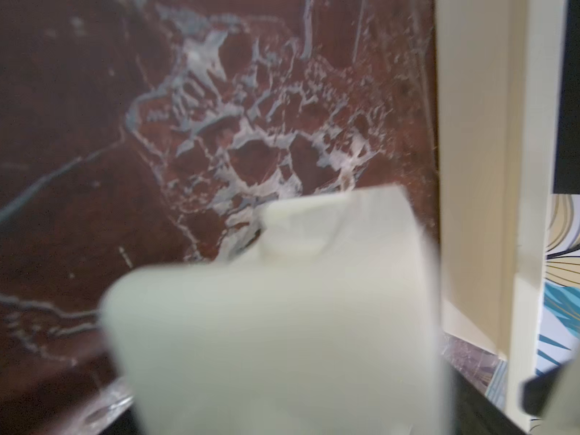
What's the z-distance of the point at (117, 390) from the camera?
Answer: about 9.9 centimetres
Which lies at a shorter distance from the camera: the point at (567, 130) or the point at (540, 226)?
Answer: the point at (540, 226)
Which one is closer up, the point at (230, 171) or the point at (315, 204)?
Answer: the point at (230, 171)
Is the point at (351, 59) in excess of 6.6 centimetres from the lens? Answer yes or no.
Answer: yes
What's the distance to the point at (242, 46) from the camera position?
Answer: about 11.5 centimetres
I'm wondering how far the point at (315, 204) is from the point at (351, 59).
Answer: about 9.3 centimetres
